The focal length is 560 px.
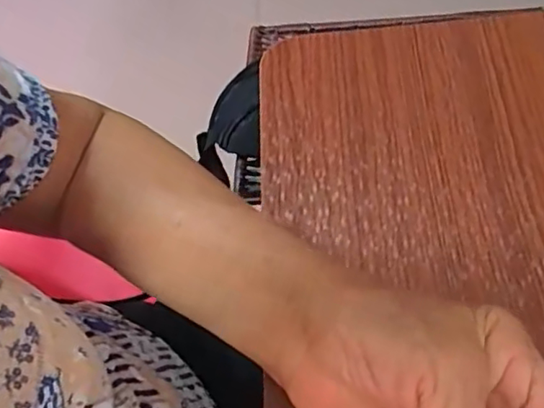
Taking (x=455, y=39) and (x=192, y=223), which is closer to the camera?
(x=192, y=223)

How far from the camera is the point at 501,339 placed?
0.187 m

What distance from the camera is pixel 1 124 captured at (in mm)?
269

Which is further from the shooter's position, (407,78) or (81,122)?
(407,78)

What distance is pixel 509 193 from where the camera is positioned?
30.7cm

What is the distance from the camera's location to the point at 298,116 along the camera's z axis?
366 millimetres

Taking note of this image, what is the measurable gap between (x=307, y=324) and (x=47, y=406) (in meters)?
0.096

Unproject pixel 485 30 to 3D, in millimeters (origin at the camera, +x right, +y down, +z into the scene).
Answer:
(148, -122, 372)

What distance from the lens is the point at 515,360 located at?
0.182 metres

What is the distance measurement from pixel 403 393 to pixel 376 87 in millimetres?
230

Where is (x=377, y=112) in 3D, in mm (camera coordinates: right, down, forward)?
(68, -58, 353)

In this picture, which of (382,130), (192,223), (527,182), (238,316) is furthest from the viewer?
(382,130)

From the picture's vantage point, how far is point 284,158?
0.350 m

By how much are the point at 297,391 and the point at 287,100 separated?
21.2 cm

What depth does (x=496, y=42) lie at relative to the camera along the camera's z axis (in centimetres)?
36.4

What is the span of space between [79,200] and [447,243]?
0.645ft

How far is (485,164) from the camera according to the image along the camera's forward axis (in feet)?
1.045

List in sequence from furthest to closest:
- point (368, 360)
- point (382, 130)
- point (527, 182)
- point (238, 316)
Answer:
point (382, 130)
point (527, 182)
point (238, 316)
point (368, 360)

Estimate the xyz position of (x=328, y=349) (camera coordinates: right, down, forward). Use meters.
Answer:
(0.020, 0.051, 0.197)

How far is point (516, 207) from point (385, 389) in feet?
0.546

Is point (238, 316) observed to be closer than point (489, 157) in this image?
Yes

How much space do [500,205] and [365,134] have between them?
95 mm

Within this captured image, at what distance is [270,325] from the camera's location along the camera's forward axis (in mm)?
222
